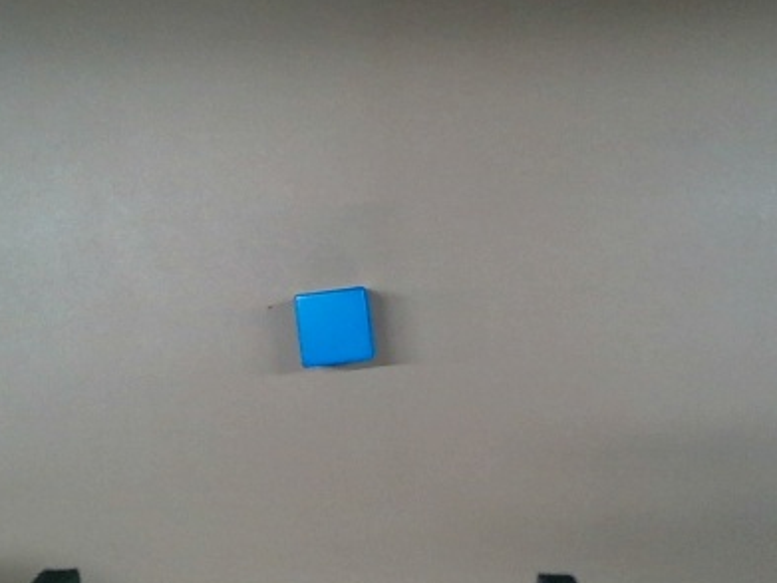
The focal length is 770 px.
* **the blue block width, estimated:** 5.2 cm.
